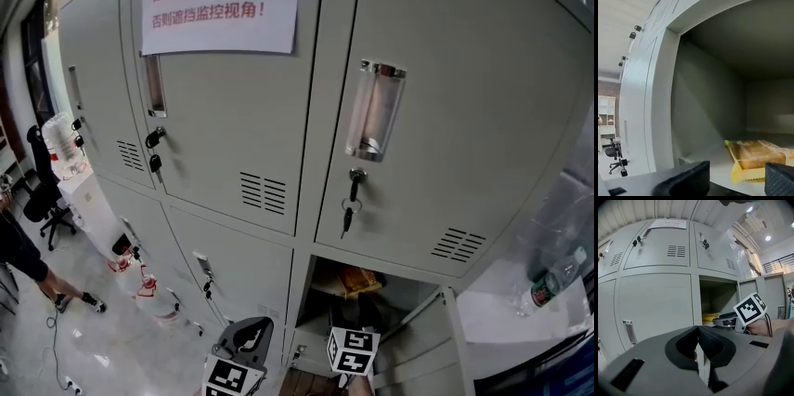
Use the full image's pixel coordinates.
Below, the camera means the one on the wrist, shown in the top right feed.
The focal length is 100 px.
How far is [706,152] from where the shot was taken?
7.90 inches

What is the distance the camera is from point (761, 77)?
1.107 ft

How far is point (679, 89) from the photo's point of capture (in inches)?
7.66

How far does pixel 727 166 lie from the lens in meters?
0.133

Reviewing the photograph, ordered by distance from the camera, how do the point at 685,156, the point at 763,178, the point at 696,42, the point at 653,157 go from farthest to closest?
1. the point at 696,42
2. the point at 685,156
3. the point at 653,157
4. the point at 763,178

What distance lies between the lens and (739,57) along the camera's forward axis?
9.47 inches

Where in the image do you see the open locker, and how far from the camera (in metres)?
[784,69], 0.239 metres

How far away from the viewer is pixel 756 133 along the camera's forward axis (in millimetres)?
329

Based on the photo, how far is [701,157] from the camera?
178 millimetres

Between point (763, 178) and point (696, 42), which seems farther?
point (696, 42)

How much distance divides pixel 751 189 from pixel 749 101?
385mm

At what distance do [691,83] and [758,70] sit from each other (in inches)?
9.08

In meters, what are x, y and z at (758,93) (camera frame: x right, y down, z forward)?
(0.259, -0.023, 0.374)

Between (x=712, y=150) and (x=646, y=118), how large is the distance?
0.148 meters

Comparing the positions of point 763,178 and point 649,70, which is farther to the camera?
point 649,70

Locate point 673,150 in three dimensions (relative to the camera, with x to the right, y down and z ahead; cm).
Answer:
(-4.4, 8.7, 17.1)

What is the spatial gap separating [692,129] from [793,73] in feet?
1.223

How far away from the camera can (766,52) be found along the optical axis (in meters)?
0.191
